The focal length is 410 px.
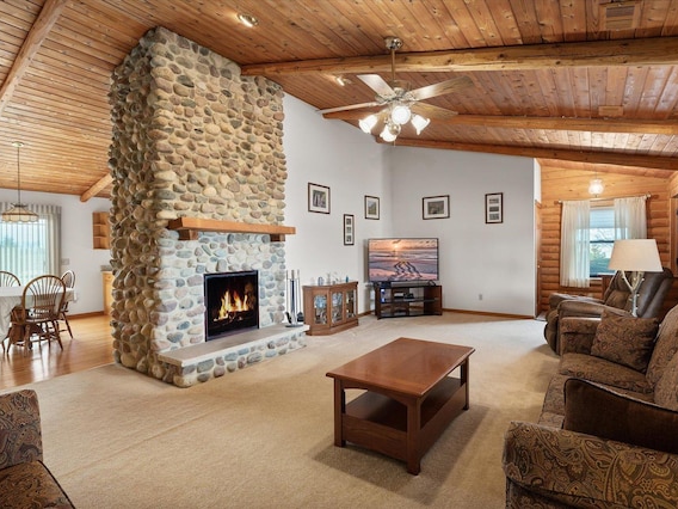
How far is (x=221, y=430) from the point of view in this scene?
2840 mm

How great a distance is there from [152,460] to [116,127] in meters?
3.47

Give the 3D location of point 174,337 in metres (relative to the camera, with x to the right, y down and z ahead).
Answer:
(-1.63, 0.83, 4.00)

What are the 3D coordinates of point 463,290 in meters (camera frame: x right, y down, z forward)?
(2.33, 0.68, 7.64)

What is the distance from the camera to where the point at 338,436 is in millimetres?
2590

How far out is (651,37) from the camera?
2.95m

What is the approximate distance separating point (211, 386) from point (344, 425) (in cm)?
168

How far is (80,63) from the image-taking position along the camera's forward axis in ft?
13.5

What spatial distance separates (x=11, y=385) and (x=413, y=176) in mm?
6864

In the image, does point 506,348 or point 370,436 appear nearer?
point 370,436

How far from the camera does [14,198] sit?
6.68m

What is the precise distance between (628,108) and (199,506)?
496 centimetres

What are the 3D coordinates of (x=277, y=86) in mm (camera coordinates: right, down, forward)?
(-804, -2183, 5264)

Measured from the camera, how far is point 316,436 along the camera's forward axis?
2743 mm

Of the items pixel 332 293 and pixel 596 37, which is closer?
pixel 596 37

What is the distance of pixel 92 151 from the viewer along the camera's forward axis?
6079 millimetres

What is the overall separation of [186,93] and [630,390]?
437cm

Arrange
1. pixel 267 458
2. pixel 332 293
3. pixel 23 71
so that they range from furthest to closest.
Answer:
pixel 332 293 → pixel 23 71 → pixel 267 458

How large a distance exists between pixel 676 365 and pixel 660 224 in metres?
6.58

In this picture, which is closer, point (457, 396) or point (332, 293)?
point (457, 396)

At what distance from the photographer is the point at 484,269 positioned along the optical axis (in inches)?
292

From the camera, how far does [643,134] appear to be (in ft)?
14.9

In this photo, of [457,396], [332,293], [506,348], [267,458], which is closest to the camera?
[267,458]
